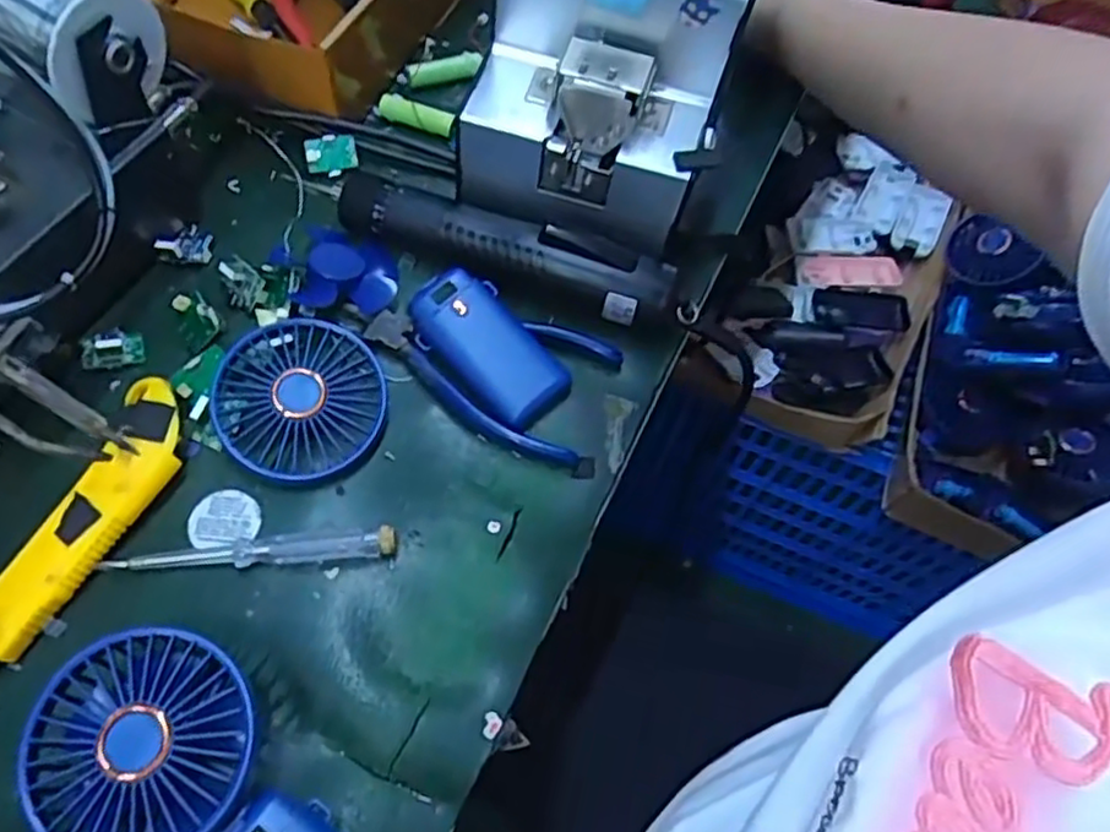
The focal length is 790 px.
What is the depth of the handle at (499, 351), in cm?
42.1
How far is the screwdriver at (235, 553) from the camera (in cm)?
37.4
